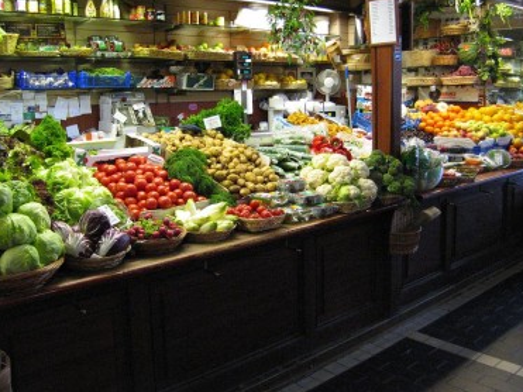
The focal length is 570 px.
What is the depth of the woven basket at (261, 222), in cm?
345.3
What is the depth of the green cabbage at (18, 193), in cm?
277.0
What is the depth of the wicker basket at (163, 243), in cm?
301.8
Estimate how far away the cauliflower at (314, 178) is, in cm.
423.8
